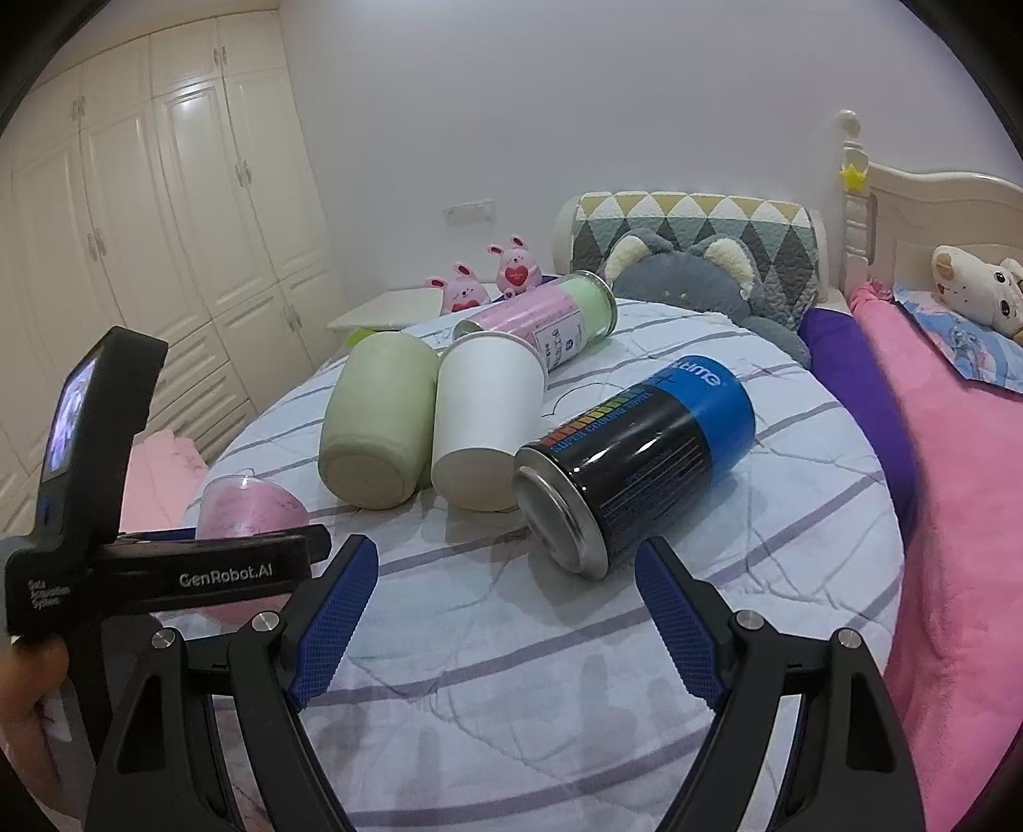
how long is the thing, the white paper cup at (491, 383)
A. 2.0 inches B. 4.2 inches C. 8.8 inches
B. 4.2 inches
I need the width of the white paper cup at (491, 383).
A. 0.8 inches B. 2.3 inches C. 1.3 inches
B. 2.3 inches
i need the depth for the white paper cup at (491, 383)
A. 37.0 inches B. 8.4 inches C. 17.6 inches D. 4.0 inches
B. 8.4 inches
